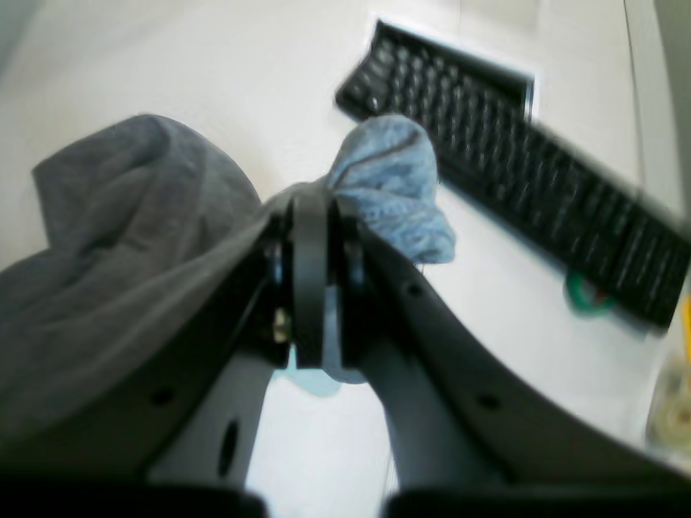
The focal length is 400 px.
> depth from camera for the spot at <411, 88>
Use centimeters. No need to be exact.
46 cm.
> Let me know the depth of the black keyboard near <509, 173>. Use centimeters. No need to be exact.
45 cm.
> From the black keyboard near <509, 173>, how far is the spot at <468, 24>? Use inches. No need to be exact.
9 in.
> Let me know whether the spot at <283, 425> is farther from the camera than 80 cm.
Nope.
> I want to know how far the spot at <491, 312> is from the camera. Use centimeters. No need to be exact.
41 cm.
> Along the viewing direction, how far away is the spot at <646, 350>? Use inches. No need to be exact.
18 in.
